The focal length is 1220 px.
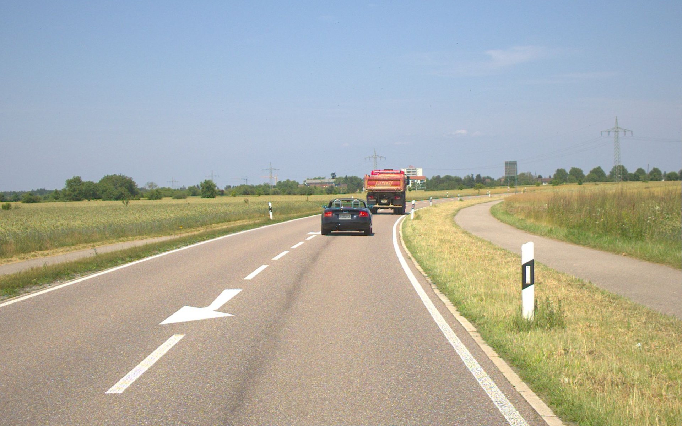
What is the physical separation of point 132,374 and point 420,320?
516cm

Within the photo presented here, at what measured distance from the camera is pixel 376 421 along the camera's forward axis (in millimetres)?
8131

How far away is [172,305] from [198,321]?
6.89 ft

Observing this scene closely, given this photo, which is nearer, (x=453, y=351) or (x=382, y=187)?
(x=453, y=351)

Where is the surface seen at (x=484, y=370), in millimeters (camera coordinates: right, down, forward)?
(1253, 1385, 10468)

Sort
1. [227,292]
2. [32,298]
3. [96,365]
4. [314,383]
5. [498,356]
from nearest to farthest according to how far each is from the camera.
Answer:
[314,383]
[96,365]
[498,356]
[32,298]
[227,292]

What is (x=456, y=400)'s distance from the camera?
8941 mm

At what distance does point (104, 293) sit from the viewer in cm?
1782

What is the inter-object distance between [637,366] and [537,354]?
114 cm

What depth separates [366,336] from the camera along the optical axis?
12.8 meters

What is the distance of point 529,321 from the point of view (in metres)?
12.5

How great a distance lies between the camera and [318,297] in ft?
57.4

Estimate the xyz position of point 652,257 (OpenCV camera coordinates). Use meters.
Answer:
(7.63, 1.18, 29.61)

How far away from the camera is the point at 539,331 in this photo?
1240cm

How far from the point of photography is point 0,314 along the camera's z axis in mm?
14753

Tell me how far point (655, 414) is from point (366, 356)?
13.1ft

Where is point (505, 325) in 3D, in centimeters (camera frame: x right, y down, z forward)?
(183, 128, 1337)

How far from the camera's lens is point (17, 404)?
867cm

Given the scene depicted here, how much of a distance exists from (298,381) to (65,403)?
6.45ft

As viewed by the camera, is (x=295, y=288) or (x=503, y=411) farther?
(x=295, y=288)

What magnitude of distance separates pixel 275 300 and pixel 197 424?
349 inches

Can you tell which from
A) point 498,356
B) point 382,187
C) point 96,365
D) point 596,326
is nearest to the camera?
point 96,365
